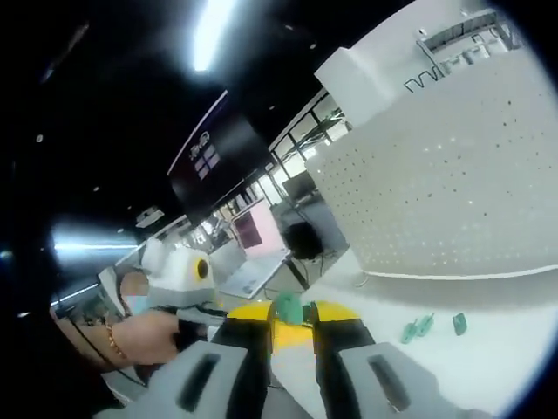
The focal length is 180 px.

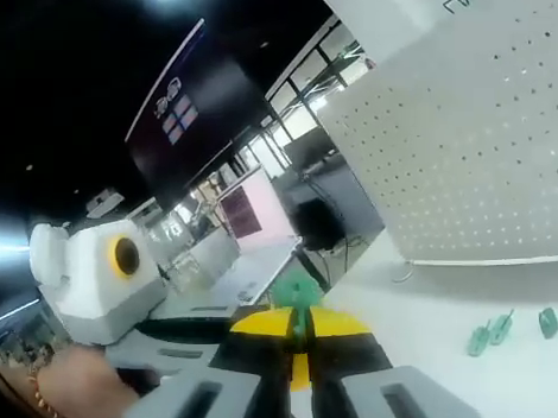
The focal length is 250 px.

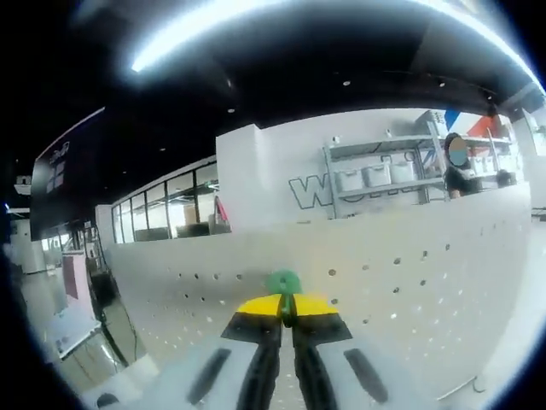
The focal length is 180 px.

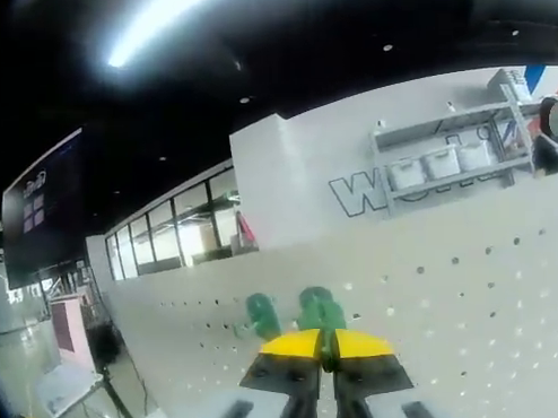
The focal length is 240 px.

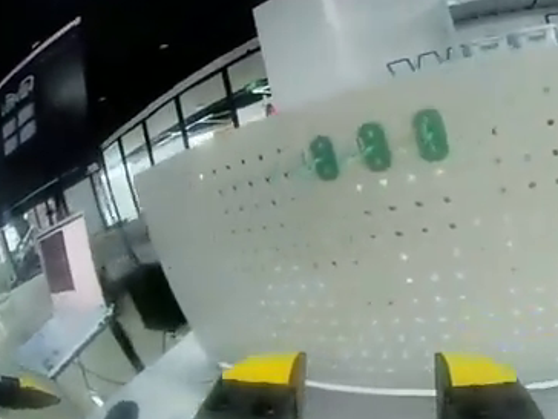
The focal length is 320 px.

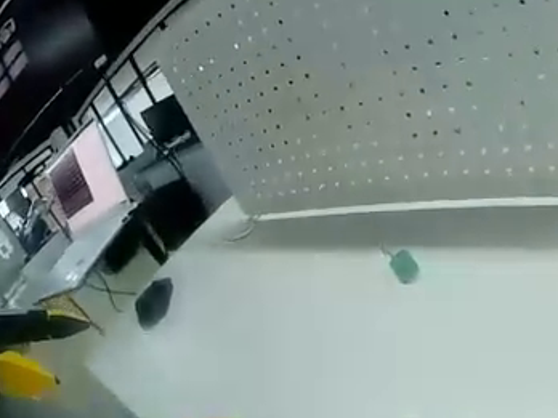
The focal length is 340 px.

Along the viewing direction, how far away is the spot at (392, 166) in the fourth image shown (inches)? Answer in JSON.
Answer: {"answer_in": 70.4}
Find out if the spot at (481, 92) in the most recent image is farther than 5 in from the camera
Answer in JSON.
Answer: {"answer": true}
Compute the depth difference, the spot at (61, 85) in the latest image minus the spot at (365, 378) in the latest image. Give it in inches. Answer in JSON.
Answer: {"answer_in": 13.0}
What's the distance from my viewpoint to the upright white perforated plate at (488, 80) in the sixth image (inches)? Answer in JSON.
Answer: {"answer_in": 10.8}
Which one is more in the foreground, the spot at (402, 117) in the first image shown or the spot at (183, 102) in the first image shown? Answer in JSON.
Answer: {"answer": "spot at (402, 117) in the first image shown"}
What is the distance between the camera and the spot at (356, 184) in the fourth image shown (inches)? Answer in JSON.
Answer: {"answer_in": 100.2}
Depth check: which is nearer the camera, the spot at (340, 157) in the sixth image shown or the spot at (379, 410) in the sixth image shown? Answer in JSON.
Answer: {"answer": "spot at (379, 410) in the sixth image shown"}
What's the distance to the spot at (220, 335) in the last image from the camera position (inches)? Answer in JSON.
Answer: {"answer_in": 15.1}
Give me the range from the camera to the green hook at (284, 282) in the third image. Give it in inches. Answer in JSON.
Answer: {"answer_in": 4.5}
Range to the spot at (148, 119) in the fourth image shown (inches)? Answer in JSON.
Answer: {"answer_in": 94.2}
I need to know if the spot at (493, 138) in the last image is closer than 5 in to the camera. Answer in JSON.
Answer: {"answer": false}
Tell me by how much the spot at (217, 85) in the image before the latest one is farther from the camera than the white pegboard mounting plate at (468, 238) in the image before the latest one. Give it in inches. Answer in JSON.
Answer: {"answer_in": 156.3}
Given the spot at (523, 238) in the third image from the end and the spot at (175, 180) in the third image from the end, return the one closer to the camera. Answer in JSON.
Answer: {"answer": "spot at (523, 238) in the third image from the end"}
